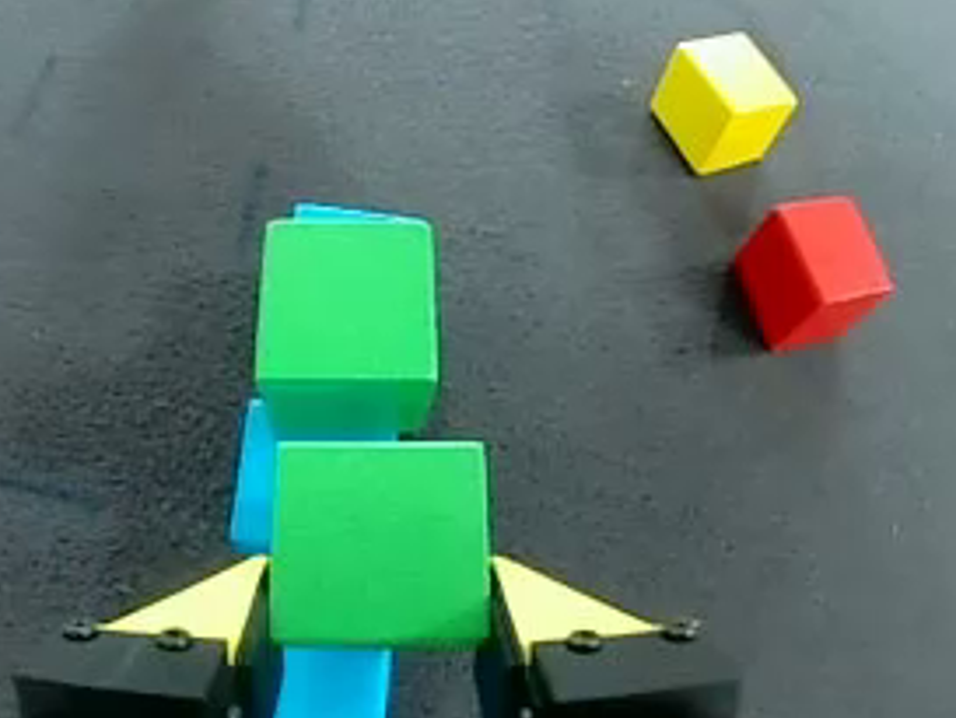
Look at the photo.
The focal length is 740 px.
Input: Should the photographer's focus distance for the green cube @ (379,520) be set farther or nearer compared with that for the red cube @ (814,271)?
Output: Nearer
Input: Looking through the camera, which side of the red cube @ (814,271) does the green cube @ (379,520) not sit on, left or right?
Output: Right
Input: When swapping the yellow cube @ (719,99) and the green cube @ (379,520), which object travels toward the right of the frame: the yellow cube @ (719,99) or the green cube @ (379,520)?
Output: The green cube
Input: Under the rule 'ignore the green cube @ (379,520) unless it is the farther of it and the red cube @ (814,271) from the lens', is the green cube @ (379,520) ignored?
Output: Yes
